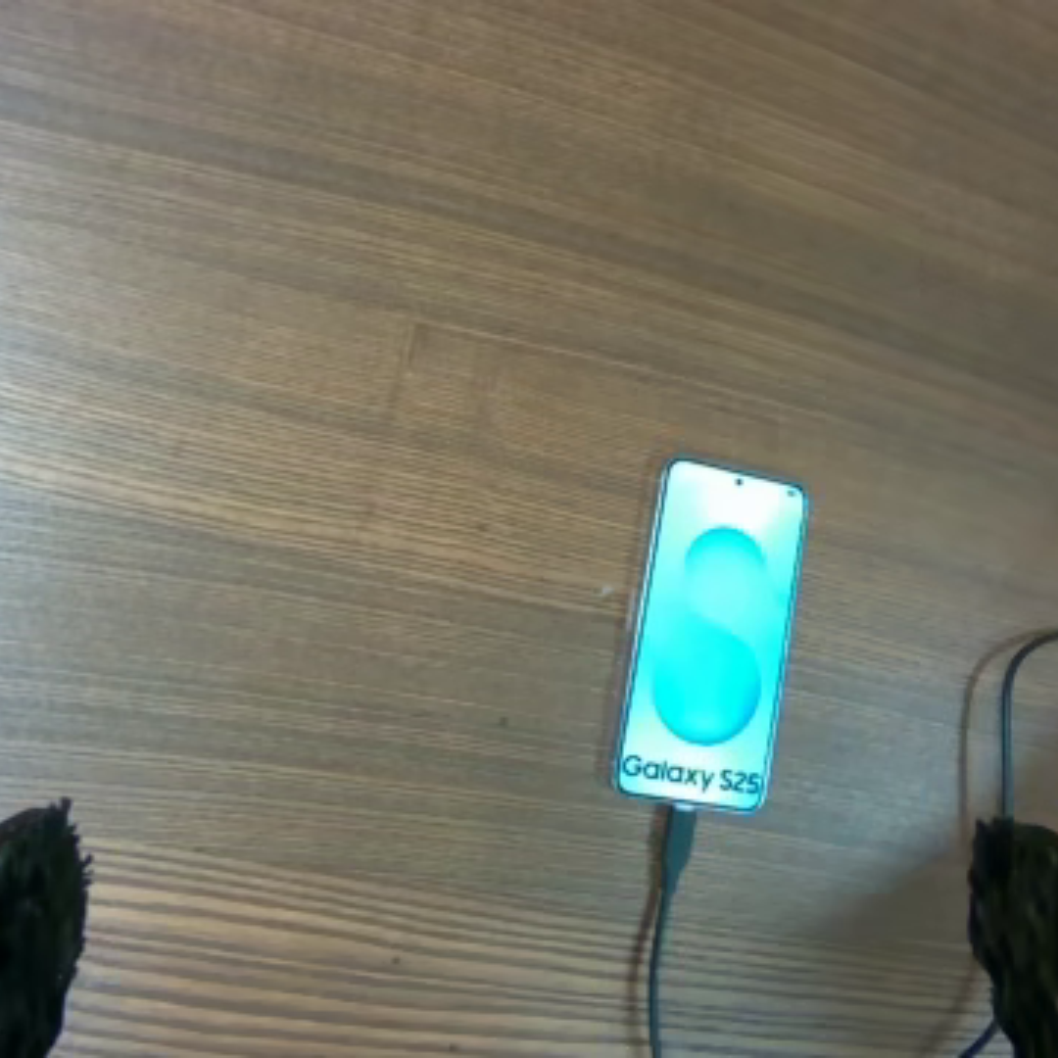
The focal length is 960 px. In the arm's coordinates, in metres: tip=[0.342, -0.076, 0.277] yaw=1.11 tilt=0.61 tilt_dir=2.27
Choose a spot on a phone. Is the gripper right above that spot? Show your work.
Phone: at (715, 601)
Spot straight below the gripper: (339, 687)
Offset right in the image ≈ 0.159 m
Offset up in the image ≈ 0.037 m
Image right, in the arm's axes = (cos(yaw), sin(yaw)) = (cos(1.11), sin(1.11)) = (0.445, 0.896)
Image up, in the arm's axes = (-sin(yaw), cos(yaw)) = (-0.896, 0.445)
Move = offset right · image right + offset up · image up = 0.159 · (0.445, 0.896) + 0.037 · (-0.896, 0.445) = (0.038, 0.159) m
Goal = tip + move = (0.342, -0.076) + (0.038, 0.159) = (0.380, 0.083) m
Length of the move = √(0.038² + 0.159²) = 0.163 m
Lined up (within 0.02 m)? 0.163 ≥ 0.02, so no
